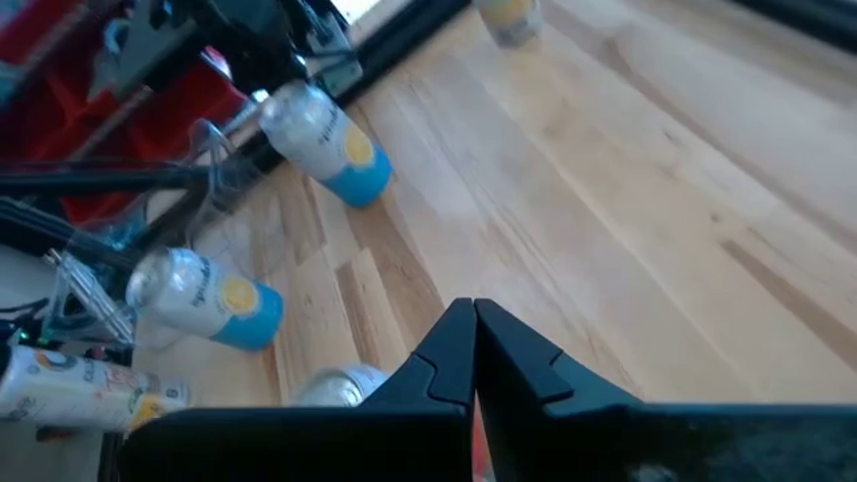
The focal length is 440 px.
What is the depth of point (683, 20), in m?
0.353
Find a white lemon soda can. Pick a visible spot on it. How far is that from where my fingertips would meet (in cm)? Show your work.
Where the fingertips would meet: pixel (480, 316), depth ≈ 10.9 cm
White lemon soda can: pixel (314, 134), depth ≈ 36.8 cm
Ahead = object depth - fingertip depth = 36.8 - 10.9 = 25.9 cm
Right of the fingertips ≈ -11.6 cm
Down from the fingertips ≈ -11.0 cm
Straight-line distance = √(ahead² + right² + down²) = √(25.9² + (-11.6)² + (-11.0)²) = 30.4 cm
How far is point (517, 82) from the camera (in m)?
0.420
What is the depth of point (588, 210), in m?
0.322
